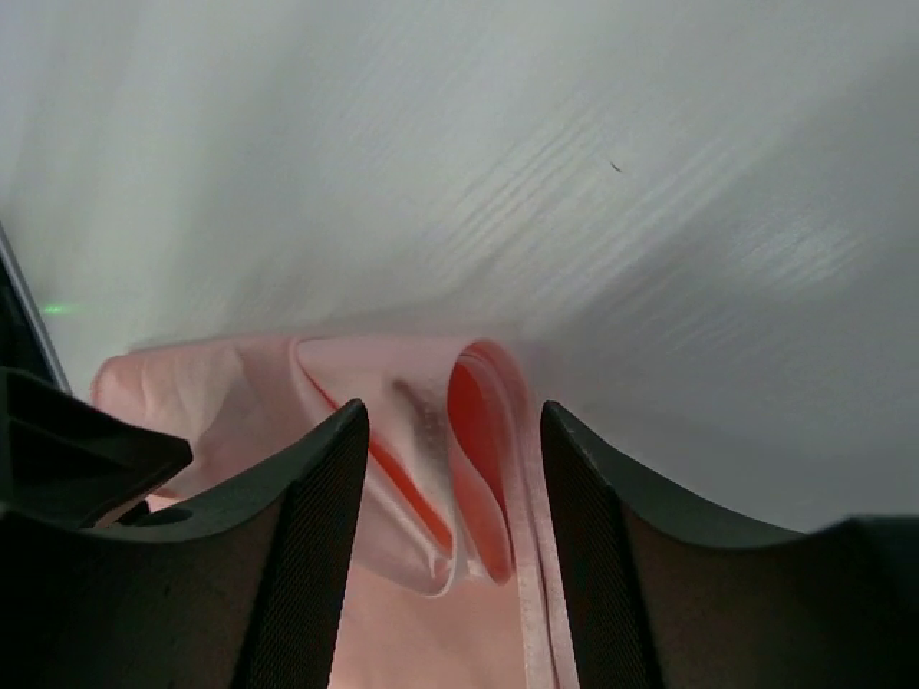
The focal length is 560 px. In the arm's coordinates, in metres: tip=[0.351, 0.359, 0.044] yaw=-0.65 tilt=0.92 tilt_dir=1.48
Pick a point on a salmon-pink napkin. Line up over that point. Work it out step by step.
Salmon-pink napkin: pixel (454, 602)
Going straight down, the gripper lands at: (480, 401)
Gap right in the image ~ -0.017 m
Gap up in the image ~ -0.075 m
Image right, in the arm's axes = (cos(yaw), sin(yaw)) = (cos(-0.65), sin(-0.65)) = (0.796, -0.605)
Image up, in the arm's axes = (-sin(yaw), cos(yaw)) = (0.605, 0.796)
Move = gap right * image right + gap up * image up = -0.017 * (0.796, -0.605) + (-0.075) * (0.605, 0.796) = (-0.059, -0.049) m
Goal = tip + move = (0.351, 0.359) + (-0.059, -0.049) = (0.292, 0.310) m
Length of the move = sqrt((-0.059)**2 + (-0.049)**2) = 0.077 m
Lined up already (within 0.02 m)? 0.077 >= 0.02, so no
